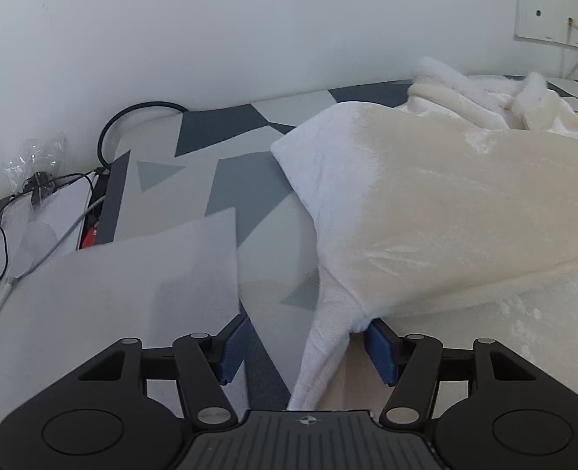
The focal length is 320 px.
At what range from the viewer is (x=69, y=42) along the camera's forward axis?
10.81 inches

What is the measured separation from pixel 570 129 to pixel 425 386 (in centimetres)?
36.7

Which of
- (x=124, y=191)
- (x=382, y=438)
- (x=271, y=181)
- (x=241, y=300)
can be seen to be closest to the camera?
(x=382, y=438)

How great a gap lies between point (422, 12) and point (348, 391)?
0.42 m

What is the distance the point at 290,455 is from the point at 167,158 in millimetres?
342

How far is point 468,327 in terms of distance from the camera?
151mm

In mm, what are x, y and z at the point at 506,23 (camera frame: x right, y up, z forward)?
(305, 309, 306)

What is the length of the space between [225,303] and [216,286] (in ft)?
0.05

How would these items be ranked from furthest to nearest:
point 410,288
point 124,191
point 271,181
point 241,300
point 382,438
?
point 124,191 > point 271,181 > point 241,300 > point 410,288 > point 382,438

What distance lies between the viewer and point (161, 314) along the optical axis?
0.676 feet

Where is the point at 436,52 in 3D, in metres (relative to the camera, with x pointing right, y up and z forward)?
(0.194, 0.247, 0.350)

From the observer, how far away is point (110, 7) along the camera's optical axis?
0.26m

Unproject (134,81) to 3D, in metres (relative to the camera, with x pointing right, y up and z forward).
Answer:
(-0.195, 0.192, 0.337)

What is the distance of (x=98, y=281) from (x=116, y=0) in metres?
0.31

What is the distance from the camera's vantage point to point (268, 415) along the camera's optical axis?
2.36 inches

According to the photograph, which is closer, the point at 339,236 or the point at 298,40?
the point at 339,236

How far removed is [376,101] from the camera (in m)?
0.34

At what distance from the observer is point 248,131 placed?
337 mm

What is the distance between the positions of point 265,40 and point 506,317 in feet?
1.19

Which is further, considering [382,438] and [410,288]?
[410,288]

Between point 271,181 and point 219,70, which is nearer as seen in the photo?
point 271,181

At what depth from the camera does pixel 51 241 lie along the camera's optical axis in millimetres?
306

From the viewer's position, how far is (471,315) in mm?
155
